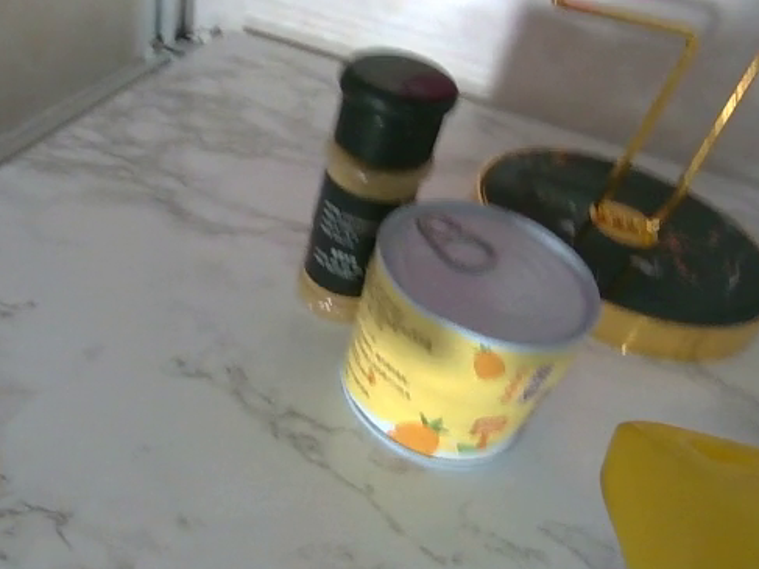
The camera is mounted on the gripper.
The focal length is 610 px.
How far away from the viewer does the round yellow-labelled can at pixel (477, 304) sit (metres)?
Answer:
Approx. 0.189 m
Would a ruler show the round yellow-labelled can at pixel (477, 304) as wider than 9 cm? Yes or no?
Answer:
No
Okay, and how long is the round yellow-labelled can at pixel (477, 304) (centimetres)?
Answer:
Approx. 9.5 cm
